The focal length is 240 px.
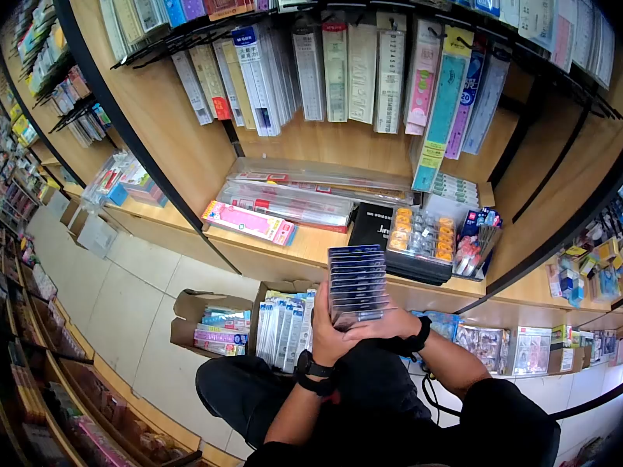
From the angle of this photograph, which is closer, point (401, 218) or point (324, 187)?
point (401, 218)

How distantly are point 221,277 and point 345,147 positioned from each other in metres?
0.836

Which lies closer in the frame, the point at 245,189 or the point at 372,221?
the point at 372,221

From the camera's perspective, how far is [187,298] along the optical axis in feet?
2.775

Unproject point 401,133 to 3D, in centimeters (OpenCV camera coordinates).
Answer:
(24.2, -26.4, 56.9)

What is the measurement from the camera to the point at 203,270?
110.0 cm

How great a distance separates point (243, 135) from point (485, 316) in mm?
1225

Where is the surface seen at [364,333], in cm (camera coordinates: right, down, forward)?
(8.2, 15.2, 33.8)

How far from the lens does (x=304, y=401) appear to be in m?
0.350

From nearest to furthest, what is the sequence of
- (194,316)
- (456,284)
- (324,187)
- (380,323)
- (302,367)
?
(380,323) < (302,367) < (456,284) < (324,187) < (194,316)

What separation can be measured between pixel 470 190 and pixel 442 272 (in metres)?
0.241

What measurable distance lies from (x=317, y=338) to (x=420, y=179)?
15.22 inches

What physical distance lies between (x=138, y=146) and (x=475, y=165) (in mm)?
863

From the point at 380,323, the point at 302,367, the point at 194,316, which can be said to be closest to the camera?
the point at 380,323

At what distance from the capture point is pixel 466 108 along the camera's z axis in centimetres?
34.7

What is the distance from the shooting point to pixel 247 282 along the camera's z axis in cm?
110.0

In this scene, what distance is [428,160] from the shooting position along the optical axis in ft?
1.411

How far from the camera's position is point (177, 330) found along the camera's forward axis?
77.9 centimetres

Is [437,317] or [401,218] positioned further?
[437,317]

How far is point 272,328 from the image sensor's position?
76.3 cm

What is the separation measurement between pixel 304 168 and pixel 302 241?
27.1 cm

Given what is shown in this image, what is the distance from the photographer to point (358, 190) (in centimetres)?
69.8

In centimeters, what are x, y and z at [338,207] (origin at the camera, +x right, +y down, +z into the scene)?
(7.7, -7.4, 68.0)
